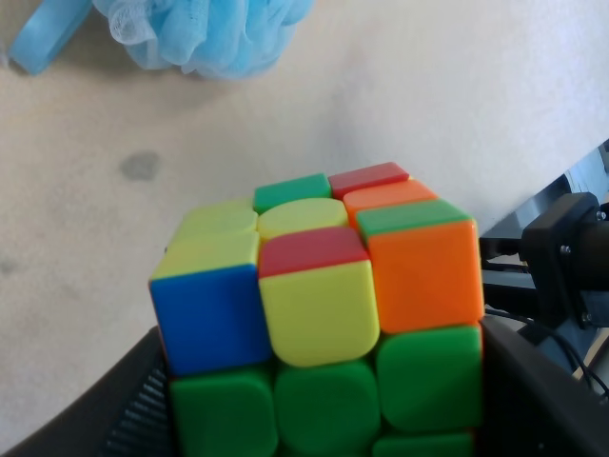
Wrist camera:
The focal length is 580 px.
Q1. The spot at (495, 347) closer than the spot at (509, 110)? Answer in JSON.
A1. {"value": true}

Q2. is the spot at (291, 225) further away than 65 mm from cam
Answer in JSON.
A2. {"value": true}

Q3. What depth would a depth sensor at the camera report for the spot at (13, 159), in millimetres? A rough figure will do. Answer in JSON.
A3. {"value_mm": 314}

